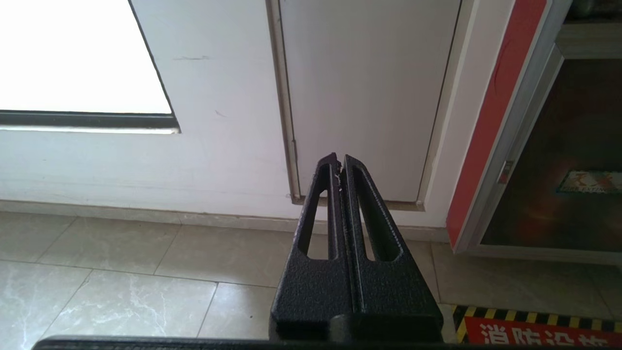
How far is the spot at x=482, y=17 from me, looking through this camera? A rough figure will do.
82 cm.

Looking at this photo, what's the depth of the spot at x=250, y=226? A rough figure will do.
146 cm.

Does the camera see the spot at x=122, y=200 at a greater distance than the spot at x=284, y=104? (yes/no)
Yes.

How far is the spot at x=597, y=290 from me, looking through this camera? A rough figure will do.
120 cm.

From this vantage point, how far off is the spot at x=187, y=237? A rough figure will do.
146 cm.

